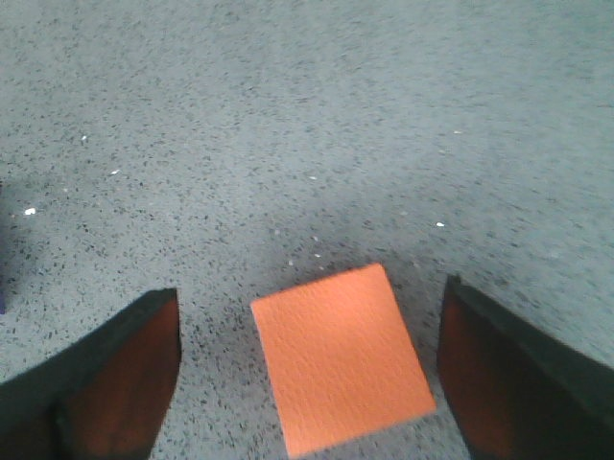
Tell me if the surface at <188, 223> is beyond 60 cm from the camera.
Nope.

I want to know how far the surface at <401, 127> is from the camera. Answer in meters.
From the viewpoint of this photo, the surface at <401, 127> is 0.304 m away.

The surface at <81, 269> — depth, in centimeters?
Measured from the camera, the surface at <81, 269> is 26.2 cm away.

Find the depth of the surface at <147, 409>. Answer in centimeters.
The surface at <147, 409> lies at roughly 9.3 cm from the camera.

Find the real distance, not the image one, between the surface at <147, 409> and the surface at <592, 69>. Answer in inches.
The straight-line distance between the surface at <147, 409> and the surface at <592, 69> is 13.9 in.

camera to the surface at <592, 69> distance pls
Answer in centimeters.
The surface at <592, 69> is at a depth of 32.6 cm.

